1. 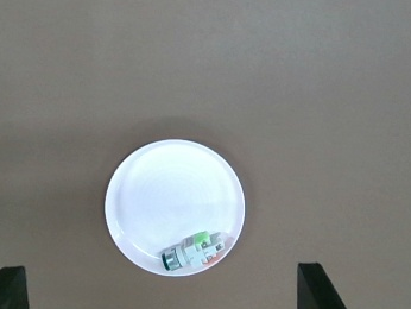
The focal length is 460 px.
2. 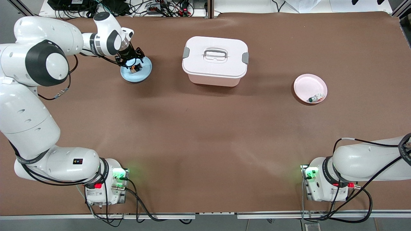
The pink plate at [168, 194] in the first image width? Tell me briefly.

Looks like 18 cm.

